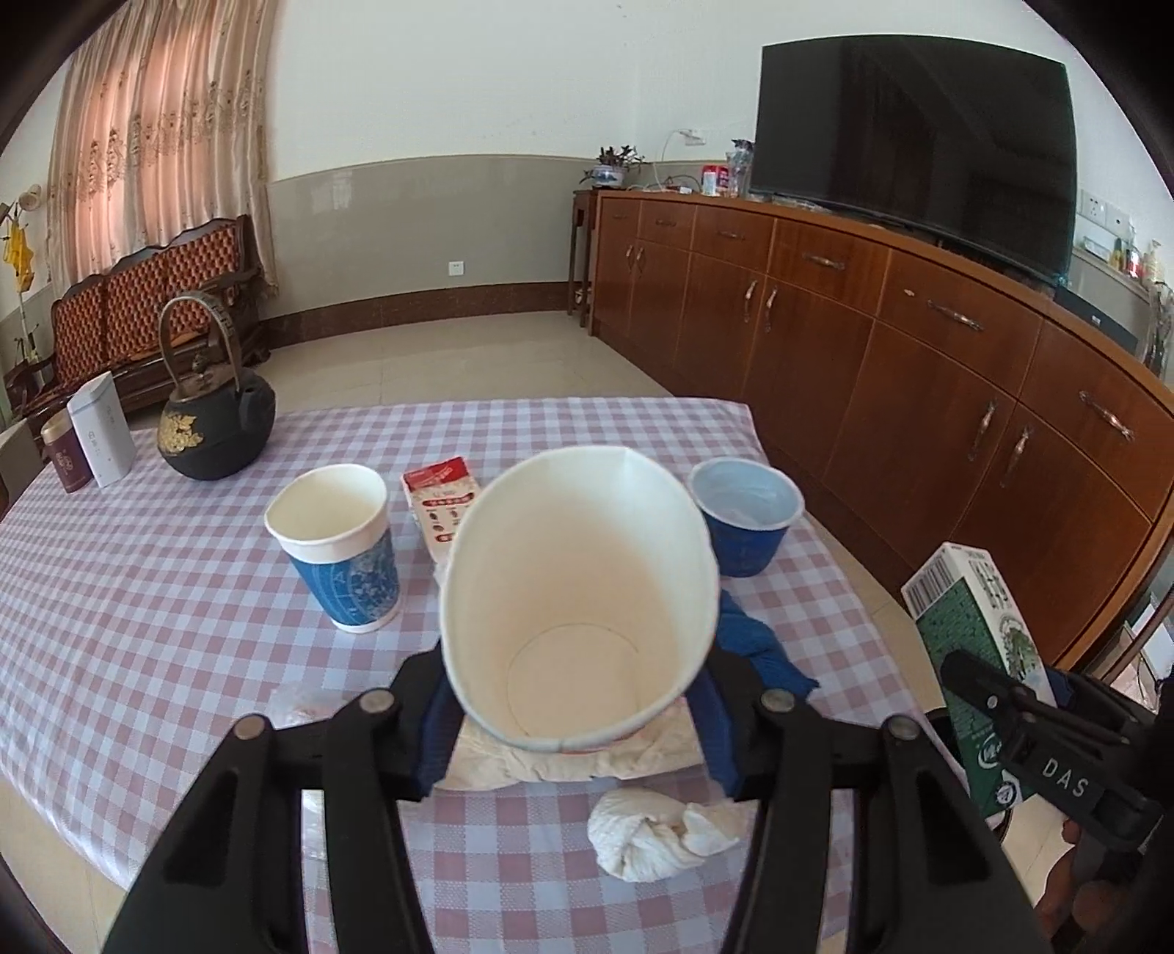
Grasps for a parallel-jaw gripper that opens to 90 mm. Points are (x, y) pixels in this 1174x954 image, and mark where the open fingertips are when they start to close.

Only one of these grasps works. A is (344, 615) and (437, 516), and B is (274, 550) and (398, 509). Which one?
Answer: B

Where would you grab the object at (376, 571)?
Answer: [[270, 569], [406, 514]]

